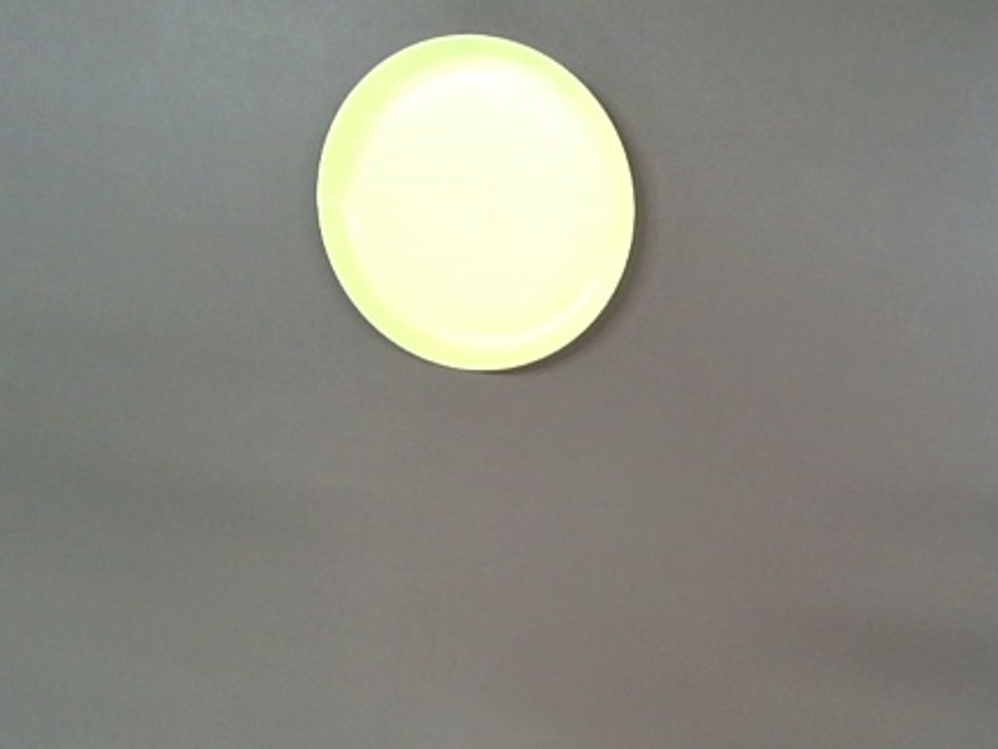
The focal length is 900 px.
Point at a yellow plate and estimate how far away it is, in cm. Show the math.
Location: (474, 172)
Edges: (358, 85), (593, 320)
Apparent size = sqrt((593 - 358)**2 + (320 - 85)**2) = 332 px
Actual size ~ 18.6 cm
Distance from the camera = focal length * actual size / apparent size = 900 * 18.6 / 332 = 50.4 cm
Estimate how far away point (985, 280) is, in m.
0.53
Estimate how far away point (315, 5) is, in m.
0.50
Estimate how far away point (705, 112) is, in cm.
50.9
